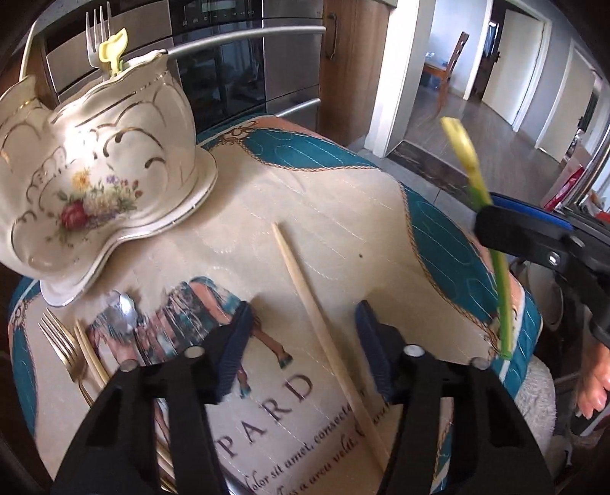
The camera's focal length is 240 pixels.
- Is the surface at 382,137 less than 200 centimetres away from where the picture was taken?
- Yes
- Which is farther out, the surface at 366,135 or the surface at 195,338? Answer in a sentence.
- The surface at 366,135 is more distant.
- What's the range from the camera to the surface at 424,138 in cm? Tell me briefly.
- Roughly 122.5 centimetres from the viewpoint.
- The surface at 452,83 is how far from the camera in cm? Tell me briefly.
- Roughly 205.3 centimetres.
- How far is the surface at 382,137 from the surface at 452,83 in cm? Tell me briefly.
- Best guess: 260.1 centimetres.
- Could you tell me how far apart the surface at 424,138 and the surface at 354,202 really are in cm? Tell me briefly.
- Approximately 145.3 centimetres.
- In this picture, how far from the camera is the surface at 354,202 in cm? Tell me briefly.
- Looks like 16.9 centimetres.
